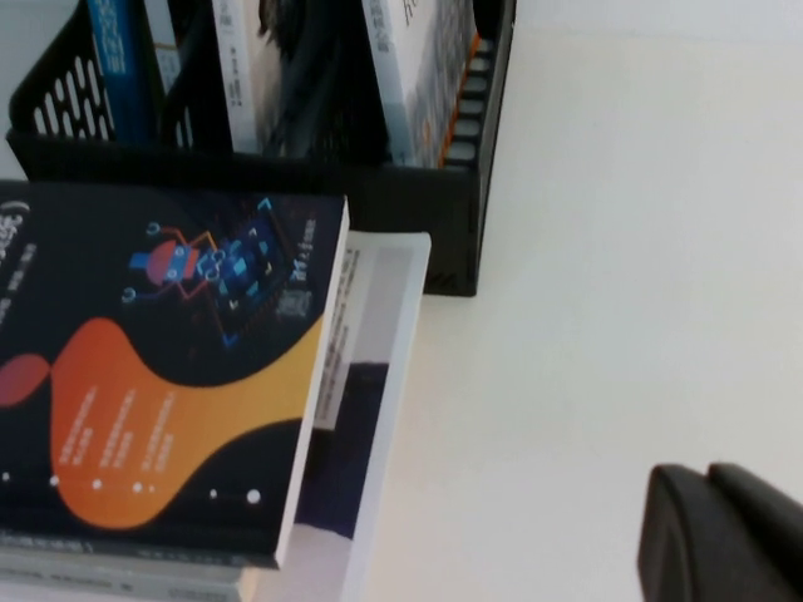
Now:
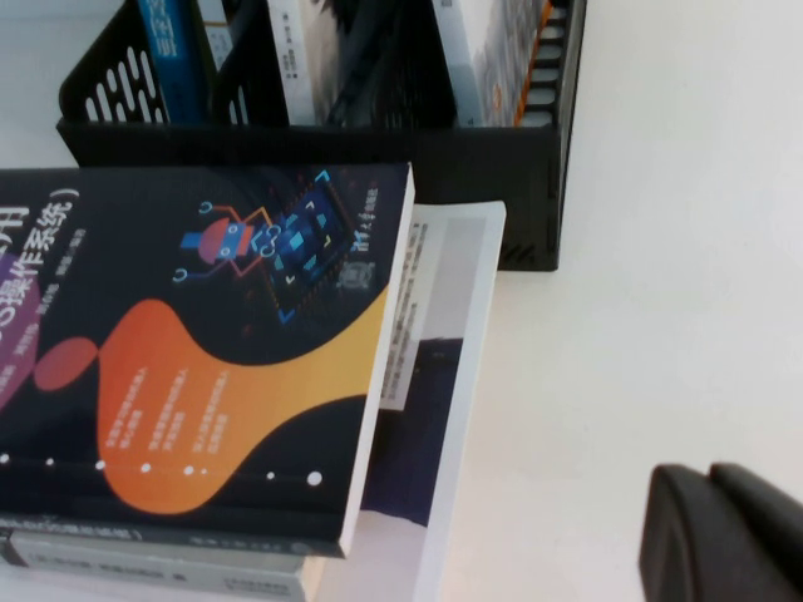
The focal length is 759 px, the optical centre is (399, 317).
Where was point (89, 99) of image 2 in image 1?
[38, 109]
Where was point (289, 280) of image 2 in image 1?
[232, 304]
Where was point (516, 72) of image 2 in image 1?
[444, 105]
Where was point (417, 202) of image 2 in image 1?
[351, 230]
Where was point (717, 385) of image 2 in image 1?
[608, 407]
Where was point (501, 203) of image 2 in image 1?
[426, 235]
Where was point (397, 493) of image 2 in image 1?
[325, 507]
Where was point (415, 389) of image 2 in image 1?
[345, 410]
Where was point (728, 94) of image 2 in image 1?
[636, 135]
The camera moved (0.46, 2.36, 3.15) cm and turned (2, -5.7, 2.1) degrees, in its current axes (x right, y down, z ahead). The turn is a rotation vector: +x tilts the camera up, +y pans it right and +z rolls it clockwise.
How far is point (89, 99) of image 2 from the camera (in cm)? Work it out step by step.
Same point in image 1: (38, 109)
Lens distortion: small
Corrected for the turn = (38, 109) rotated by (-2, 5.7, -2.1) degrees = (123, 156)
Parallax in y = 156 - 99 = 57 px
Pixels from centre = 156 - 317 = -161 px
Depth = (focal length * move down - pixels from centre * move ahead) / parallax = (759 * 2.36 - (-161) * 3.15) / 57 = (1791.24 - (-507.15)) / 57 = 2298.39 / 57 = 40.3 cm
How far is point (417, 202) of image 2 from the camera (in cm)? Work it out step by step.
Same point in image 1: (351, 230)
Lens distortion: small
Corrected for the turn = (351, 230) rotated by (-2, 5.7, -2.1) degrees = (424, 257)
Parallax in y = 257 - 202 = 55 px
Pixels from centre = 257 - 317 = -60 px
Depth = (focal length * move down - pixels from centre * move ahead) / parallax = (759 * 2.36 - (-60) * 3.15) / 55 = (1791.24 - (-189)) / 55 = 1980.24 / 55 = 36.0 cm
